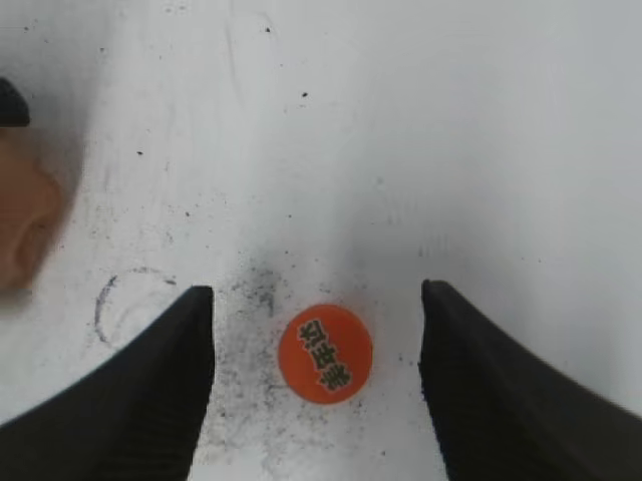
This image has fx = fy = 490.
### What's the approach-axis offset to the orange cap near column 326, row 343 from the fingertips? [millimeters]
Moving straight along its axis, the tool tip reaches the level of the orange cap near column 326, row 343 after 19 mm.

### For the gripper to line up with the orange cap near column 326, row 343, what vertical move in the gripper's frame is needed? [millimeters]
In gripper coordinates, the vertical delta from the gripper's pointing axis to the orange cap near column 326, row 343 is 20 mm down.

